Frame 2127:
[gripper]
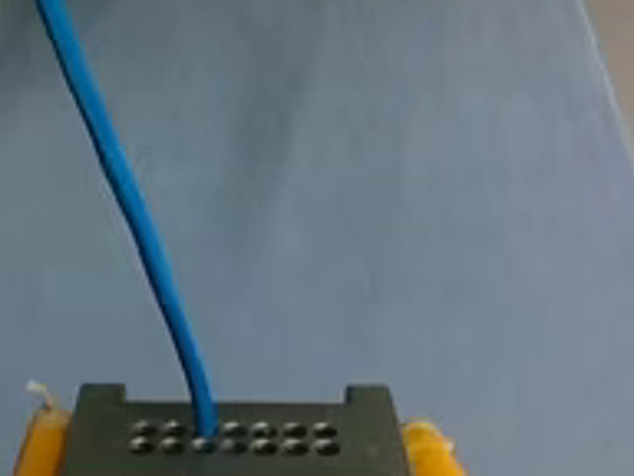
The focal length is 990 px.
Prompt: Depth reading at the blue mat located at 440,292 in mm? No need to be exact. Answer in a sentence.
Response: The depth is 594 millimetres.

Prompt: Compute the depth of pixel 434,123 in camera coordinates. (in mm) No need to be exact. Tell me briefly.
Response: Around 559 millimetres.

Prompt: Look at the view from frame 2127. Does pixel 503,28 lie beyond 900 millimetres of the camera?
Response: no

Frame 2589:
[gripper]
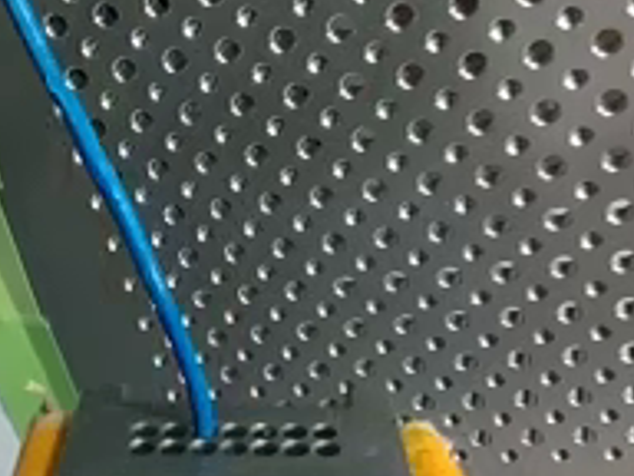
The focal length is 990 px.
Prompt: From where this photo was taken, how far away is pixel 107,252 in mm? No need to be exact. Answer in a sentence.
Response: It's roughly 402 millimetres from the lens.

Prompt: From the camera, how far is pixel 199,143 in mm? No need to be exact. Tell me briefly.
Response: 367 millimetres, roughly.

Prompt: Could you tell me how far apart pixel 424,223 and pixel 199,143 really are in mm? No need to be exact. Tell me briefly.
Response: Close to 87 millimetres.

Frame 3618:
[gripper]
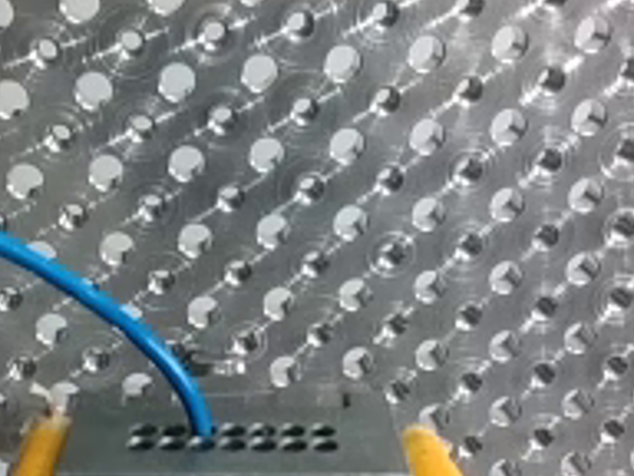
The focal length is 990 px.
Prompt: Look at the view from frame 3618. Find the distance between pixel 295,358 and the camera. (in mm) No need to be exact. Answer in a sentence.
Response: It's about 267 millimetres away.

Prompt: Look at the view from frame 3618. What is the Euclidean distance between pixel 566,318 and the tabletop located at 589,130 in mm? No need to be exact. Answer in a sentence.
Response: I'd say 51 millimetres.

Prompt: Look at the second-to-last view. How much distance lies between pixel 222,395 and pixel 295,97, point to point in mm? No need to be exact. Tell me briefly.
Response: ~146 millimetres

